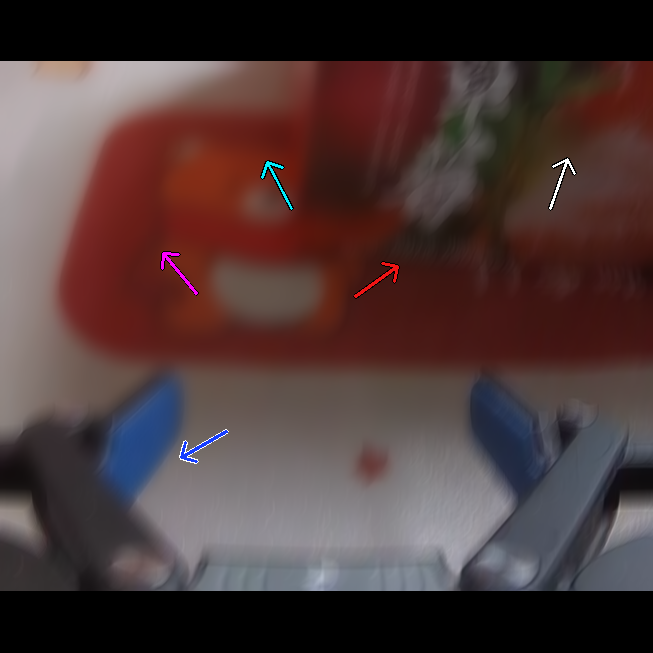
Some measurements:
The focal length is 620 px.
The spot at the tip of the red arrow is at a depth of 0.280m.
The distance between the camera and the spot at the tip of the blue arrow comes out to 0.201m.
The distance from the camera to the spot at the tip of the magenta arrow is 0.262m.
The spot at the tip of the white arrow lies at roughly 0.240m from the camera.
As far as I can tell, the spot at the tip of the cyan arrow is 0.318m from the camera.
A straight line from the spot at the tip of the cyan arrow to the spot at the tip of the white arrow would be 0.156m long.
